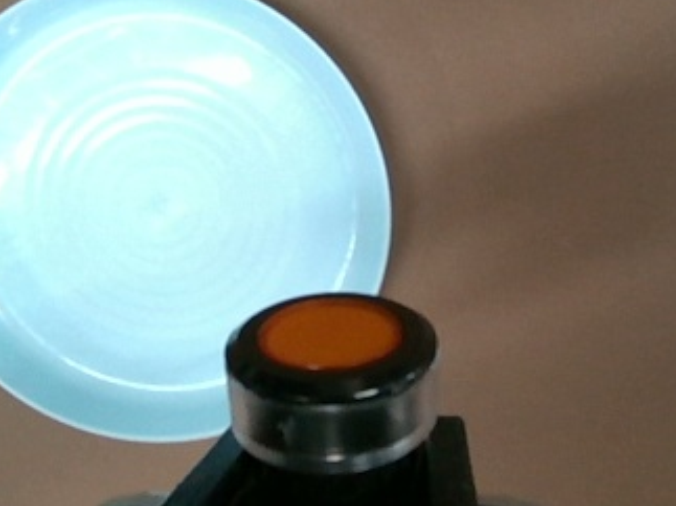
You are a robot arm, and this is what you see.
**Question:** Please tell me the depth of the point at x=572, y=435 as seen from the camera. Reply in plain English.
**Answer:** It's roughly 356 mm from the lens.

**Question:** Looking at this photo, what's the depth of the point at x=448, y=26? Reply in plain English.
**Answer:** It's roughly 313 mm from the lens.

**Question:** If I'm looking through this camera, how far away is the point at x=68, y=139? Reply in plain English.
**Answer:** Depth: 324 mm.

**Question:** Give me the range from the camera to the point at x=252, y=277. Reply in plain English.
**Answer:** About 337 mm.

